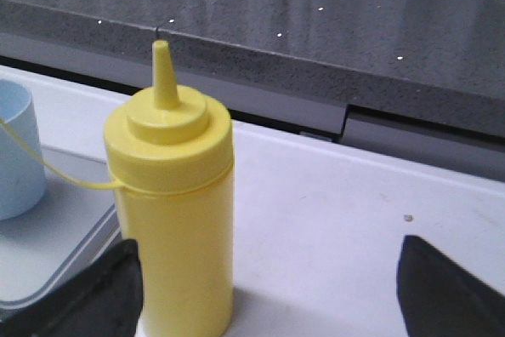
the cup less than 50 cm from the end effector fingertips
(yes/no)
yes
Distance from the jaw tips to the bottle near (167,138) along the approach axis?
8.0 cm
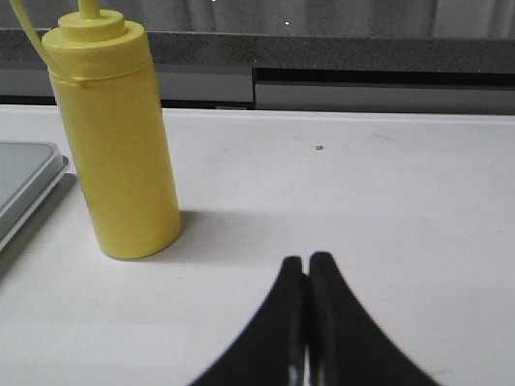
the bottle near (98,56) less than 11 cm from the end effector fingertips
(yes/no)
no
